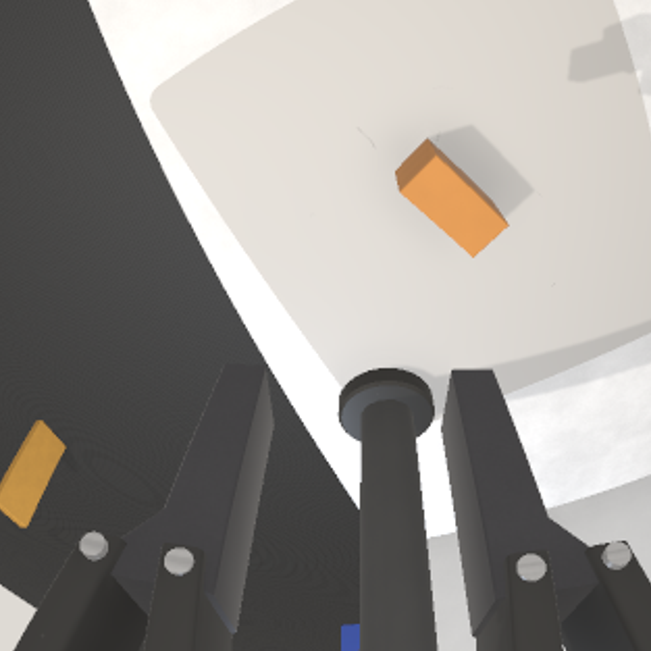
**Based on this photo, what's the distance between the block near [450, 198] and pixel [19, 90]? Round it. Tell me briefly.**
Approximately 46 inches.

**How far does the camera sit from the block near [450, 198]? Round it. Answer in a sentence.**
That's 11 inches.

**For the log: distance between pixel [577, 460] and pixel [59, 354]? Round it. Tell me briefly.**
About 59 inches, straight-line.

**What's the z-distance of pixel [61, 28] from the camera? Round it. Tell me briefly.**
Approximately 32 inches.

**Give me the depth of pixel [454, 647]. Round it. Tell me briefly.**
About 19 inches from the camera.

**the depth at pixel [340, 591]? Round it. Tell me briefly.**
Roughly 92 inches.

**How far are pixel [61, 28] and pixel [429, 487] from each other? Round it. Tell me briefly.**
About 47 inches apart.

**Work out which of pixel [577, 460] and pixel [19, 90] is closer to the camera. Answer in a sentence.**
Pixel [577, 460] is nearer the lens.

